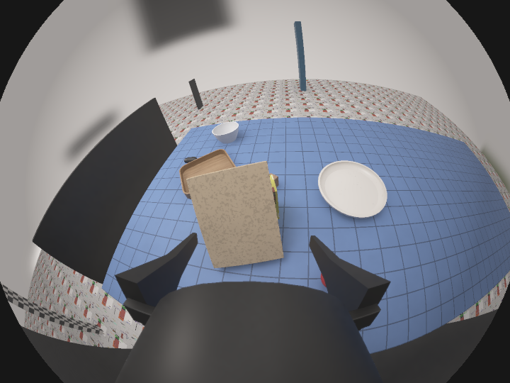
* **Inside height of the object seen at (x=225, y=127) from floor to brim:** 41 mm
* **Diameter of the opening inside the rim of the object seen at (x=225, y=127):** 86 mm
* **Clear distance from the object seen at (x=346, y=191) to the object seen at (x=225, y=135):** 291 mm
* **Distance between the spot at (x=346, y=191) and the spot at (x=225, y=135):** 375 mm
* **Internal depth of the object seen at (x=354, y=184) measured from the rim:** 13 mm
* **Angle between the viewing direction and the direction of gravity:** 42°
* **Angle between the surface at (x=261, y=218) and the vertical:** 37°
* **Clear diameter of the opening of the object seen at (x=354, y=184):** 157 mm
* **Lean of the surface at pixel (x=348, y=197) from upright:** 90°
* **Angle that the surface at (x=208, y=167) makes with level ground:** 0°
